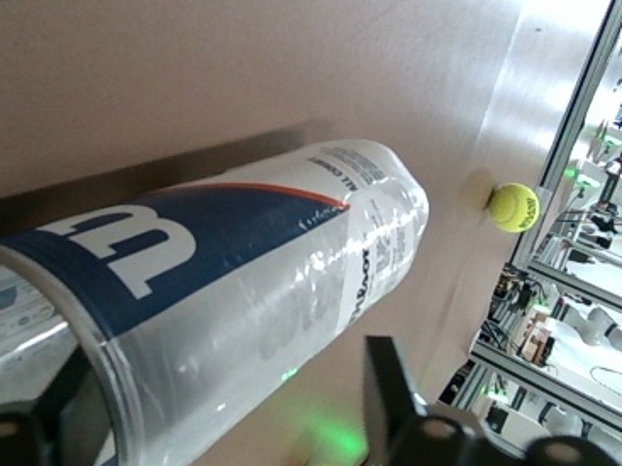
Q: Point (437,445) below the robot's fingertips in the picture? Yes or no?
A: Yes.
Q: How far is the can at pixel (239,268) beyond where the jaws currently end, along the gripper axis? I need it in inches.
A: Estimated 0.8 in.
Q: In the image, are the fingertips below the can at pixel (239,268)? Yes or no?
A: Yes.
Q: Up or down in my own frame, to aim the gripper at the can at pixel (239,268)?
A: You'd move up.
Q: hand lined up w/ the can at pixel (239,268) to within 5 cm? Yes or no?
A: Yes.
